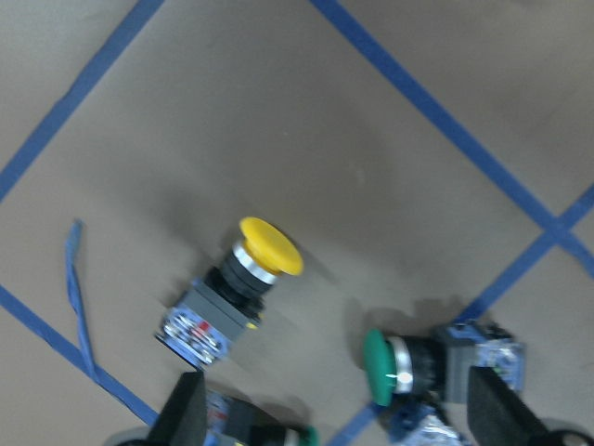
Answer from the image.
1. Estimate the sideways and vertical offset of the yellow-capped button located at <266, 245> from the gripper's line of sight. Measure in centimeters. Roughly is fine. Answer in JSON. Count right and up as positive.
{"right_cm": -3, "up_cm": 4}
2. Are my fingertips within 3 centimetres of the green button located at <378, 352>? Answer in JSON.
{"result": false}
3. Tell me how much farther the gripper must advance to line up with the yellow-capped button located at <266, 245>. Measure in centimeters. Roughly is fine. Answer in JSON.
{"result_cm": 5}
